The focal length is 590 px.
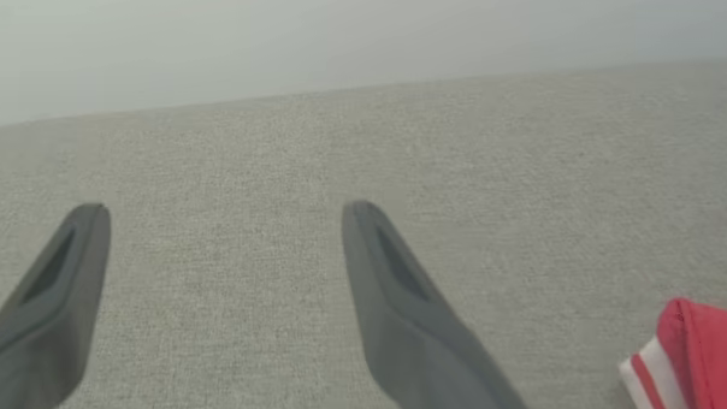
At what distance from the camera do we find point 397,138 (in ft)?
1.25

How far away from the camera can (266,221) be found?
31.1cm

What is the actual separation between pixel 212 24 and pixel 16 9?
0.727 ft

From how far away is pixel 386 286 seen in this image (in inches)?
3.45

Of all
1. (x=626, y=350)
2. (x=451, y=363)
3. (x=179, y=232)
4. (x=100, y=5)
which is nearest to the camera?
(x=451, y=363)

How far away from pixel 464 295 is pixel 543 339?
0.117ft

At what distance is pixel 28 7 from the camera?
1.930 ft

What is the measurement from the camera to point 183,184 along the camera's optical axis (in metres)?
0.34

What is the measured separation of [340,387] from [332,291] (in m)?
0.05

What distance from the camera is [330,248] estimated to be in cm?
29.4

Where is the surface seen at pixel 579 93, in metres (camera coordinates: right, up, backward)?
(0.146, 0.078, -0.438)

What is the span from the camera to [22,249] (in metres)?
0.30

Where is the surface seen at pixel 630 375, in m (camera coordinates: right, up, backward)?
(0.091, -0.060, -0.227)

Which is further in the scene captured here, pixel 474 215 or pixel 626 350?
pixel 474 215

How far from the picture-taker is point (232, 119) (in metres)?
0.42

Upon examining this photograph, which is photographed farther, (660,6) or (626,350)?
(660,6)

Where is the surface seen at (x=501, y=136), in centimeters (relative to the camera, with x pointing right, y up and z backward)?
(8.2, 4.2, -37.9)

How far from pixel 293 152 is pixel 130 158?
0.369 ft

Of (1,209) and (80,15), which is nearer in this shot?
(1,209)

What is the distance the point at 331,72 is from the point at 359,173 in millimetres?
356

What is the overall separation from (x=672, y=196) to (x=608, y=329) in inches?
4.08

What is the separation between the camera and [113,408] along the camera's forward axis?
0.22 metres

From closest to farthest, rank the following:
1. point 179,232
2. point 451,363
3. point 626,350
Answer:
point 451,363 < point 626,350 < point 179,232
